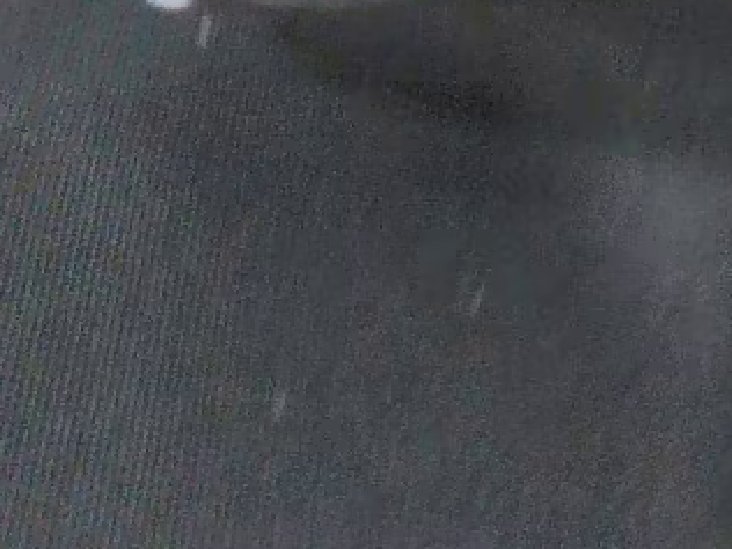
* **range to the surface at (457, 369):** 11.8 centimetres.
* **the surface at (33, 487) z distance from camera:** 11.1 centimetres.
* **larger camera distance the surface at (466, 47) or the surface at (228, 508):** The surface at (466, 47).
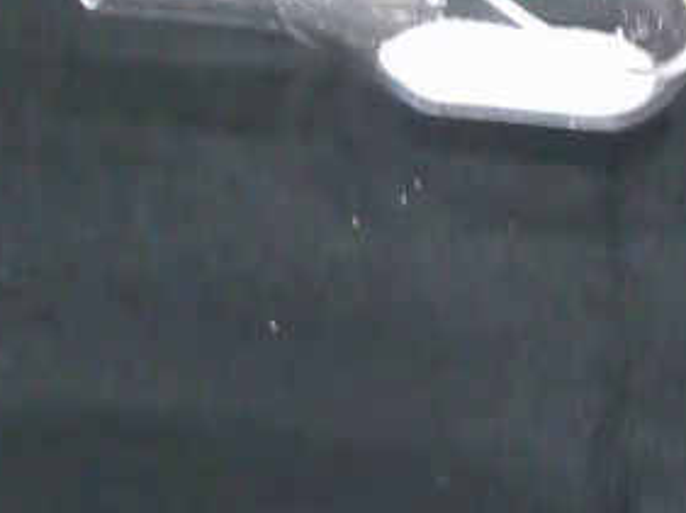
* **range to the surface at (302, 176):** 24.7 centimetres.
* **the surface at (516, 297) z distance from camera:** 23.3 centimetres.
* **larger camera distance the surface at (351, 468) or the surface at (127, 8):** The surface at (127, 8).
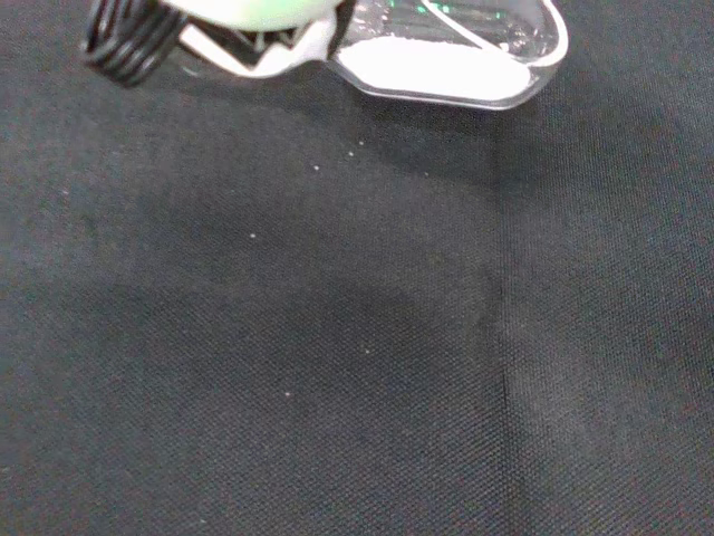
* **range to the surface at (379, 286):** 14.4 centimetres.
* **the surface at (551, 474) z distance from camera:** 12.4 centimetres.
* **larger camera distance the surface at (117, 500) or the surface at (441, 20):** The surface at (441, 20).
